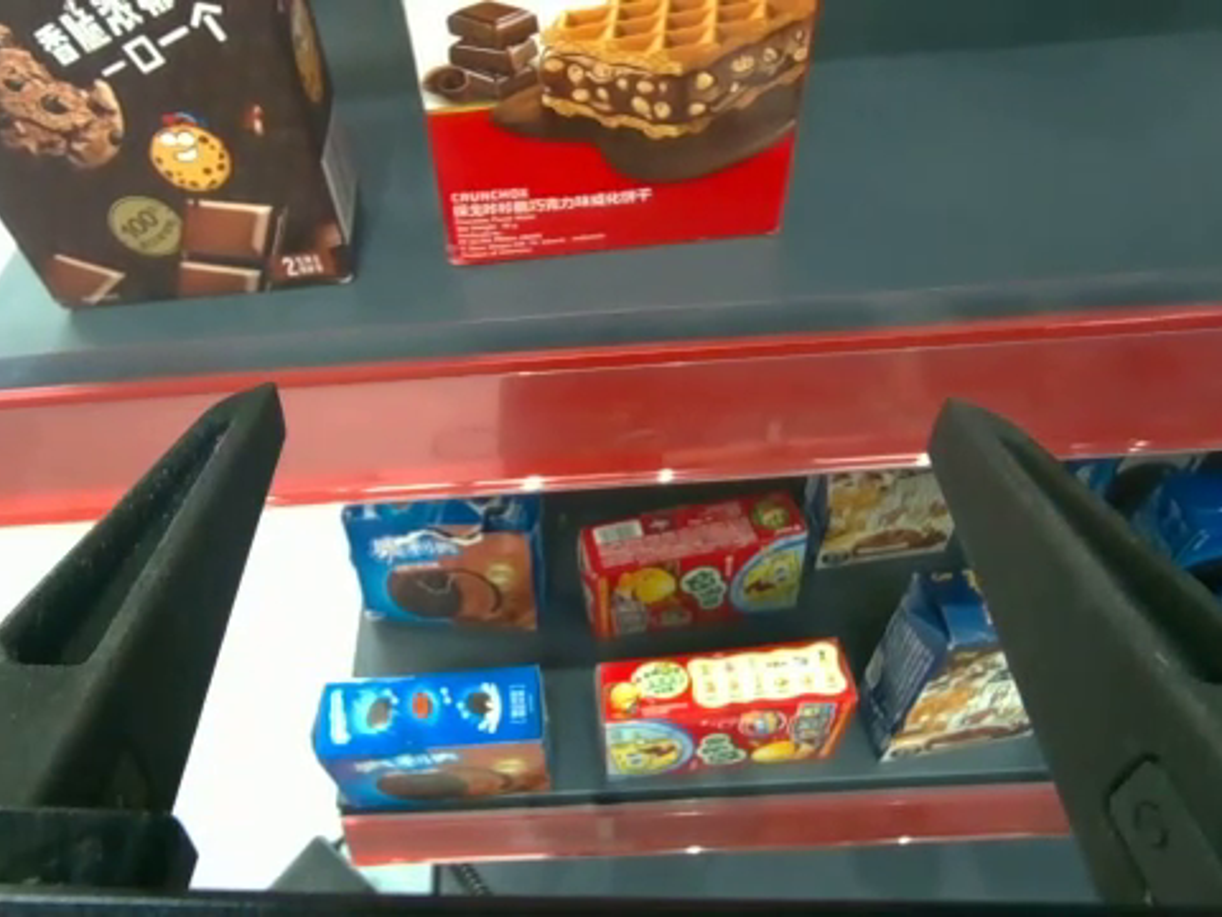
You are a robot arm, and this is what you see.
1. Which is the closer of the two, the brown box @ (x=128, y=113) or the red box @ (x=706, y=711)?
[A] the red box
[B] the brown box
[B]
2. What would a ruler say the red box @ (x=706, y=711) is, lengthwise?
[A] 508 mm
[B] 280 mm
[C] 85 mm
[D] 155 mm
[D]
3. what is distance between the red box @ (x=706, y=711) and the brown box @ (x=128, y=113)
[A] 428 mm
[B] 271 mm
[A]
